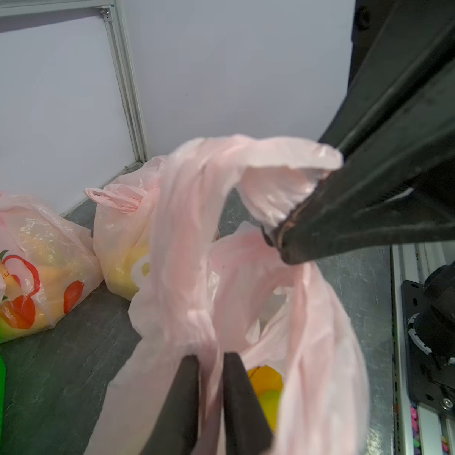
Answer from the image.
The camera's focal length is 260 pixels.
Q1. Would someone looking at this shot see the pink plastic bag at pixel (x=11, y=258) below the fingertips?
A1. No.

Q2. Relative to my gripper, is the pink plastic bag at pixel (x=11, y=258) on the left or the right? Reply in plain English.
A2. To bring the tool in line with the pink plastic bag at pixel (x=11, y=258), nudge it left.

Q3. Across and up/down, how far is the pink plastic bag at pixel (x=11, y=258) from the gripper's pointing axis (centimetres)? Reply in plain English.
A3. The alignment correction needed for the pink plastic bag at pixel (x=11, y=258) in the tool frame is 28 cm to the left and 12 cm down.

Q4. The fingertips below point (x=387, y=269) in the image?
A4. Yes.

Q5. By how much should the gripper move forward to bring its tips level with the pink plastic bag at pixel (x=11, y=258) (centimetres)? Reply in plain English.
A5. Counting only the direction the gripper points, the pink plastic bag at pixel (x=11, y=258) is ahead of the jaw tips by 25 cm.

